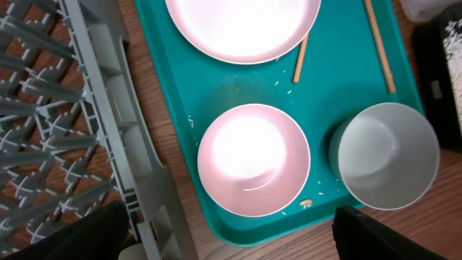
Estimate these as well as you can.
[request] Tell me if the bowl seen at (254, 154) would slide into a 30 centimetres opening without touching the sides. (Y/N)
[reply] Y
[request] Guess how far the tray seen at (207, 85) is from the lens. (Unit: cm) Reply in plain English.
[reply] About 28.9 centimetres.
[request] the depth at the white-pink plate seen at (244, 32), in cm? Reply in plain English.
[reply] Maybe 28.9 centimetres.
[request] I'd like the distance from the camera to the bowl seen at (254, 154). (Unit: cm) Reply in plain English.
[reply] Roughly 29.1 centimetres from the viewpoint.
